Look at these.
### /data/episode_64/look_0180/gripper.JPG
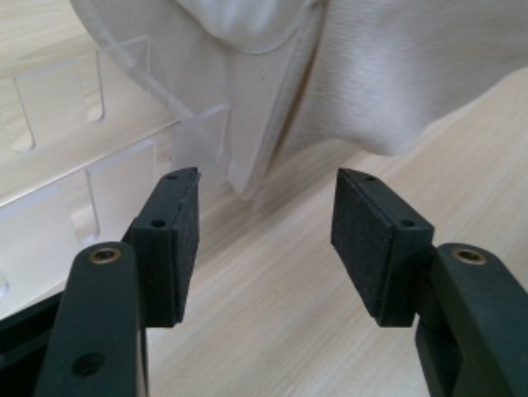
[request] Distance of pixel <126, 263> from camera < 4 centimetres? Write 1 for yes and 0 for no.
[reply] 0
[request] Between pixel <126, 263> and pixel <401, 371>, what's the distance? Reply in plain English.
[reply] Measured point to point, pixel <126, 263> and pixel <401, 371> are 15.5 centimetres apart.
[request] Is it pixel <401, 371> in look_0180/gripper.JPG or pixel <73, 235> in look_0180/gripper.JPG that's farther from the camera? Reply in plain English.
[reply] Of pixel <401, 371> in look_0180/gripper.JPG and pixel <73, 235> in look_0180/gripper.JPG, the more distant from the viewpoint is pixel <401, 371> in look_0180/gripper.JPG.
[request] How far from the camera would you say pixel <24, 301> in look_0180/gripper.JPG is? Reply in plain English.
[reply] The distance between the lens and pixel <24, 301> in look_0180/gripper.JPG is 14.9 centimetres.
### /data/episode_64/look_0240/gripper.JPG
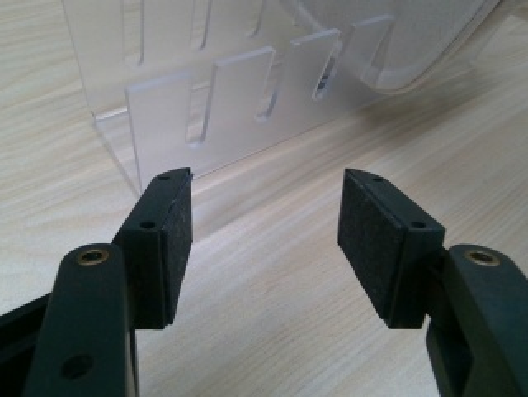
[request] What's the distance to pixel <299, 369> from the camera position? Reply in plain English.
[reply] The camera sees pixel <299, 369> at a depth of 14.4 centimetres.
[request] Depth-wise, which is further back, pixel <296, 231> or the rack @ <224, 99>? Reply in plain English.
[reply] Given pixel <296, 231> and the rack @ <224, 99>, the farther one from the lens is pixel <296, 231>.
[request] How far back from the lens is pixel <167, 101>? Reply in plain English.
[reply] Looking through the camera, pixel <167, 101> is about 13.5 centimetres away.
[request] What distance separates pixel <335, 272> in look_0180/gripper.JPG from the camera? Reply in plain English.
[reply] By my estimate, pixel <335, 272> in look_0180/gripper.JPG is 19.8 centimetres from the camera.
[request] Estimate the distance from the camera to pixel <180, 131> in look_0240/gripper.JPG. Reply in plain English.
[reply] The distance from the camera to pixel <180, 131> in look_0240/gripper.JPG is 15.2 centimetres.
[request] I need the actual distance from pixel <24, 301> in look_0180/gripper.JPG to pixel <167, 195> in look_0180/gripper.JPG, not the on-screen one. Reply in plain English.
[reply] The distance of pixel <24, 301> in look_0180/gripper.JPG from pixel <167, 195> in look_0180/gripper.JPG is about 10.6 centimetres.
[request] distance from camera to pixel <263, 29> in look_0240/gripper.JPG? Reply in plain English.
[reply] From where the picture was taken, pixel <263, 29> in look_0240/gripper.JPG is about 23.0 centimetres away.
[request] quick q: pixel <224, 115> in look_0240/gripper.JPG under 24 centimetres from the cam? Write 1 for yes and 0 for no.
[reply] 1
